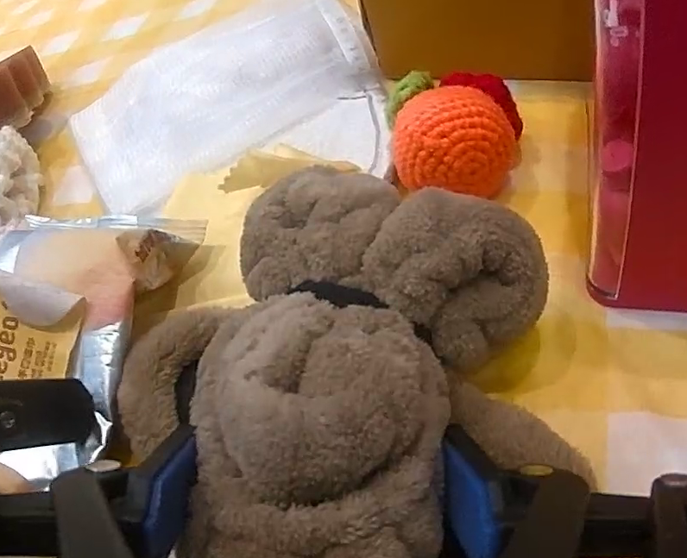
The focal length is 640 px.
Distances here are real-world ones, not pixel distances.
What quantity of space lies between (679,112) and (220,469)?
0.114 metres

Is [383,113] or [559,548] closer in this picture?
[559,548]

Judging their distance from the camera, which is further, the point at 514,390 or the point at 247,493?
the point at 514,390

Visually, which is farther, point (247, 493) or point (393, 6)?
point (393, 6)

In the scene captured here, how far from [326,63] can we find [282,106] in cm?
3.0

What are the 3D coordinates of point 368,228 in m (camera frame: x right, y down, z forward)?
(0.005, -0.011, 0.144)

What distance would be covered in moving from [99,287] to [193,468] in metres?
0.100

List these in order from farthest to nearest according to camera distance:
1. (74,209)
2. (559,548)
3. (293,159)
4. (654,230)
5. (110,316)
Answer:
(74,209)
(293,159)
(110,316)
(654,230)
(559,548)

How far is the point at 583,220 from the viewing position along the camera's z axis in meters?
0.195

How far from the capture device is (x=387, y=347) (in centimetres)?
11.7

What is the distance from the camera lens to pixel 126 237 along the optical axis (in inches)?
7.86

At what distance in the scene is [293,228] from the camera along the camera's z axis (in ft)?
0.503

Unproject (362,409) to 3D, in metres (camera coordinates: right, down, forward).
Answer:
(0.003, 0.022, 0.107)

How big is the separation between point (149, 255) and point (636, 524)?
167mm

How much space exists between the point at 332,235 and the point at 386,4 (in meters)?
0.134

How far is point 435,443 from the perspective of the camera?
0.377ft

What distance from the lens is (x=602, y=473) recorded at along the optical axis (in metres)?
0.145

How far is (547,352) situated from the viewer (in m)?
0.169

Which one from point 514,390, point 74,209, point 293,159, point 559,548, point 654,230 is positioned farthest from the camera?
point 74,209

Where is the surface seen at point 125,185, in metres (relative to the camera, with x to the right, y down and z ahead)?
(-0.091, -0.040, 0.260)

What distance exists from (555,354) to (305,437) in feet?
0.296

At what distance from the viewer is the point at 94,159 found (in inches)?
11.04

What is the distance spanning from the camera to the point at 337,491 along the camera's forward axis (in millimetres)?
106
